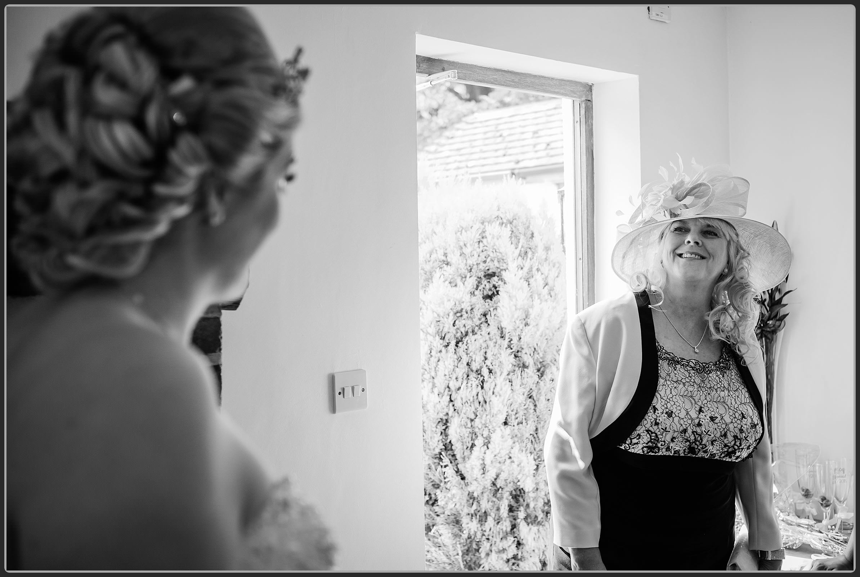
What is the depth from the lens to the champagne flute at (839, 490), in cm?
206.6
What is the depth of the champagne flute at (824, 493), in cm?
208.0
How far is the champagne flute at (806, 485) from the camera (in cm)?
211.5
